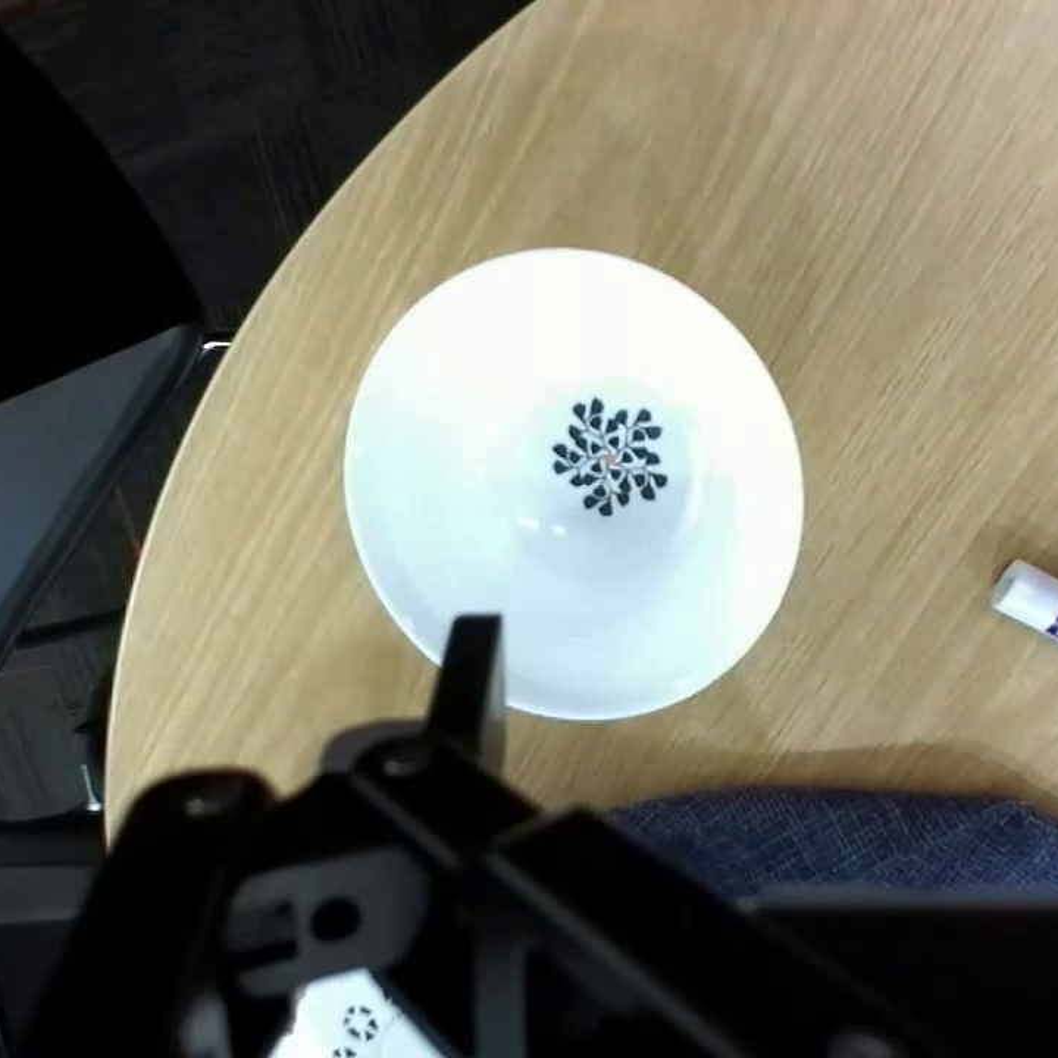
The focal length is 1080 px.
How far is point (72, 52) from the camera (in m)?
1.21
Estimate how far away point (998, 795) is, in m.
0.39
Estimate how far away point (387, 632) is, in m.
0.43
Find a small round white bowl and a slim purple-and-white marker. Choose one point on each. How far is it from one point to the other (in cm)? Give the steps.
Small round white bowl: at (576, 468), depth: about 38.5 cm
Slim purple-and-white marker: at (1033, 597), depth: about 35.1 cm
Gap in the image plane: about 15.6 cm
Depth gap = 38.5 - 35.1 = 3.4 cm
Distance = sqrt(gap in the image plane^2 + depth gap^2) = sqrt(15.6^2 + 3.4^2) = 16.0 cm
